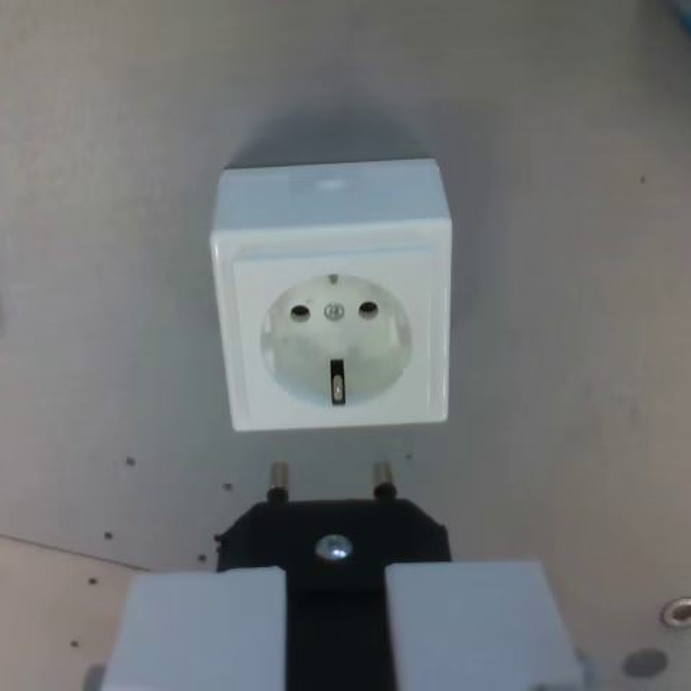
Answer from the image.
### is the white socket seen at (331, 255) thinner than 2cm across
Reply YES or NO.
NO

